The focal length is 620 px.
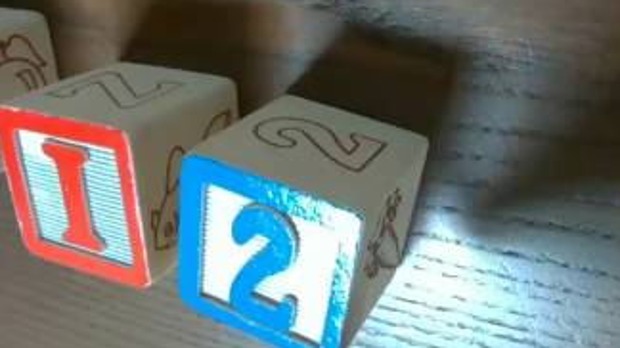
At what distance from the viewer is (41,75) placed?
0.448 feet

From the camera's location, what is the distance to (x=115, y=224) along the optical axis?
0.11 metres

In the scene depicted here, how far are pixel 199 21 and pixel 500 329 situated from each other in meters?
0.08

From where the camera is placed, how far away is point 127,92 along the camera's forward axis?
0.11m

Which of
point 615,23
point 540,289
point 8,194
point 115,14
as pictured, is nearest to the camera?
point 615,23

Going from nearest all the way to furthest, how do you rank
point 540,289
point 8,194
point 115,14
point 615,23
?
point 615,23, point 540,289, point 115,14, point 8,194

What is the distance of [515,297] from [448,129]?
0.03 metres

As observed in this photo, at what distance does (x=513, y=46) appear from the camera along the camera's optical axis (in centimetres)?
9.5

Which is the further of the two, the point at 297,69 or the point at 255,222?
the point at 297,69

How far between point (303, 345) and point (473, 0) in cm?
5.9

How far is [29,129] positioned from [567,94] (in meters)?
0.09

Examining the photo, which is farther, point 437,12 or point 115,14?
point 115,14

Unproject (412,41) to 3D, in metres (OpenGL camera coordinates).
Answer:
(0.017, 0.022, -0.102)

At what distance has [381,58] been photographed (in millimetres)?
106

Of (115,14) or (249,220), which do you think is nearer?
(249,220)

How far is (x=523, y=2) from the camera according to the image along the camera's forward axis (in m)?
0.09

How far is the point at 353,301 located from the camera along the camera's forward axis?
8.9 cm

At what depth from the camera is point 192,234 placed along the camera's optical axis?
0.10 metres

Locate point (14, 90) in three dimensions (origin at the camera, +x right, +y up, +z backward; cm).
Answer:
(-6.0, 1.7, -13.1)

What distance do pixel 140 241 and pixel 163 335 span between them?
0.218 ft

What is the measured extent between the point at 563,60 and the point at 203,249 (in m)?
0.06

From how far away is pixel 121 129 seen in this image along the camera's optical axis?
0.10 meters

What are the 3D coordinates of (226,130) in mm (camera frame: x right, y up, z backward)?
(-13, 7, -98)
